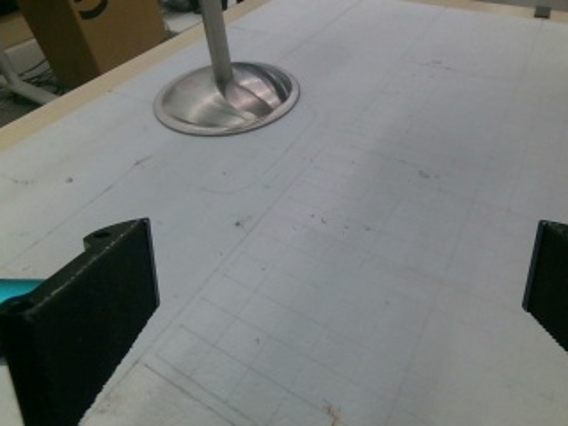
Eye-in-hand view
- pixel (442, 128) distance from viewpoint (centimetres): 33.5
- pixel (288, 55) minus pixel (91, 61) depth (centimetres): -117.6
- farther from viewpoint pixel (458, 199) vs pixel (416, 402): pixel (458, 199)
